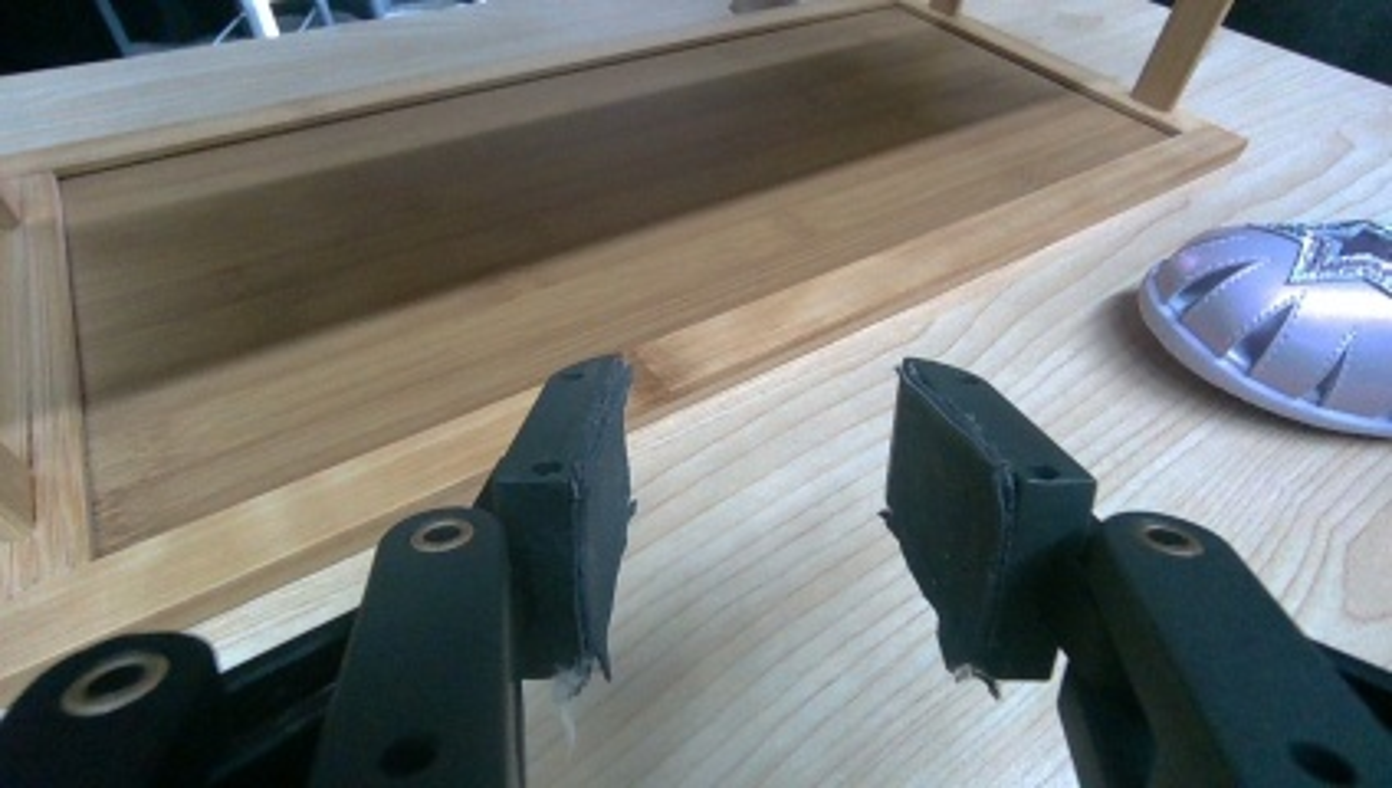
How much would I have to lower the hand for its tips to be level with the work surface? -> approximately 67mm
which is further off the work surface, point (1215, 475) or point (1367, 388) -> point (1367, 388)
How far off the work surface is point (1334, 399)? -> approximately 18mm
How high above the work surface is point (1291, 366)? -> approximately 23mm
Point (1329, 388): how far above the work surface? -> approximately 21mm
